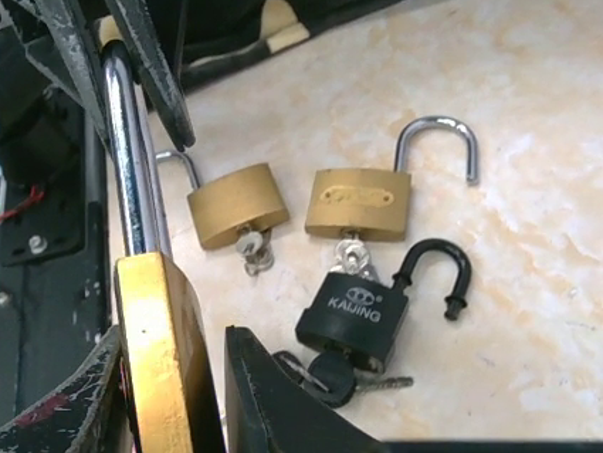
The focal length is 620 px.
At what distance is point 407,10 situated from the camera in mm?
560

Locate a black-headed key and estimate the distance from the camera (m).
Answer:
[321, 374], 0.360 m

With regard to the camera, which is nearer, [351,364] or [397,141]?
[351,364]

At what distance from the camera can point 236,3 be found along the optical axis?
1.722 feet

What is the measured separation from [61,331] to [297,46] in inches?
12.61

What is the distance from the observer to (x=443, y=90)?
0.501 meters

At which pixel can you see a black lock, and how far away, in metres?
[352,311], 0.372 metres

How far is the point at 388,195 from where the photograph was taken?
0.430 meters

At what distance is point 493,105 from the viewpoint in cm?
48.4

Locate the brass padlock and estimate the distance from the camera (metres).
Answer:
[166,378], 0.100 metres

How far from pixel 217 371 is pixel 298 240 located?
10.9 cm

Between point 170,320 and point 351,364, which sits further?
point 351,364

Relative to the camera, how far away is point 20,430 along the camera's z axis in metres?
0.078

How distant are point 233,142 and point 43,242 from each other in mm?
172

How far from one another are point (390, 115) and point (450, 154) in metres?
0.059

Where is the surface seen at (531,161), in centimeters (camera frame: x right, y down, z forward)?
(15.5, -4.4, 45.0)

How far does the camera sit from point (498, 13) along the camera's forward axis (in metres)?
0.540

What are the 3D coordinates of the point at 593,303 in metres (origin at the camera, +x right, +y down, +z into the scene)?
(0.168, 0.045, 0.385)

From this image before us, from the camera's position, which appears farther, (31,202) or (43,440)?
(31,202)

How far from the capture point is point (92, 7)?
0.137 m
